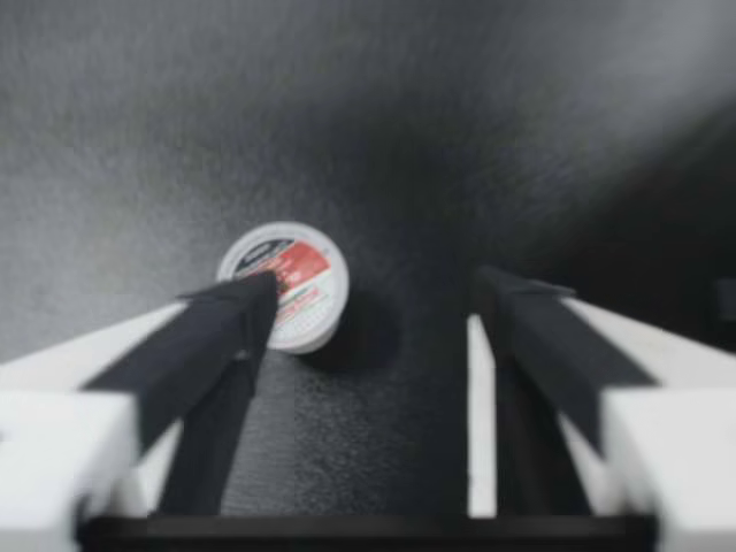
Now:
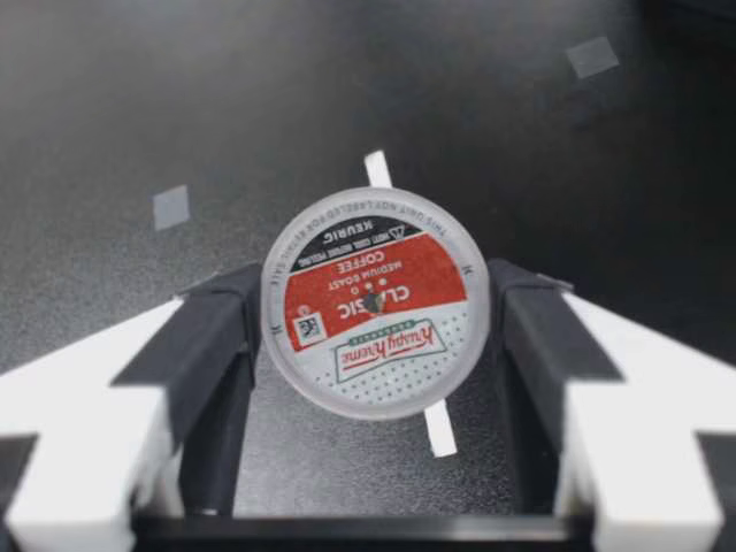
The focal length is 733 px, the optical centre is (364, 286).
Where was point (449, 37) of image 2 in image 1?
[593, 207]
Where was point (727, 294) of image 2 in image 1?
out of view
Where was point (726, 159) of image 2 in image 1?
out of view
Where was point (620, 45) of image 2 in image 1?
out of view
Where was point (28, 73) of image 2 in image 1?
[84, 21]
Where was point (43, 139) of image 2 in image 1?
[90, 127]
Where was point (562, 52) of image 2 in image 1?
[706, 282]
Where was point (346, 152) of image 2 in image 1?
[449, 306]
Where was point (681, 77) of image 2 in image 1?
out of view
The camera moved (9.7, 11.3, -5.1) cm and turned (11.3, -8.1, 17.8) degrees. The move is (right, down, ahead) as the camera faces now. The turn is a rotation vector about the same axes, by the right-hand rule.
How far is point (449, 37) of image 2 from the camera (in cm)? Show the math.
Match in image 1: (593, 207)
Lens distortion: small
Corrected for the turn = (593, 207) rotated by (-11.3, 8.1, -17.8) degrees = (693, 264)
Shift in x = 693 - 449 = 244 px
Pixels from centre = 693 - 364 = 329 px
Depth = (focal length * move right - pixels from centre * move ahead) / shift = (733 * 9.7 - 329 * (-5.1)) / 244 = (7110.1 - (-1677.9)) / 244 = 8788 / 244 = 36.0 cm
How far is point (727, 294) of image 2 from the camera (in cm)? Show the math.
Match in image 1: out of view, so can't triangulate
Estimated depth: about 26.6 cm
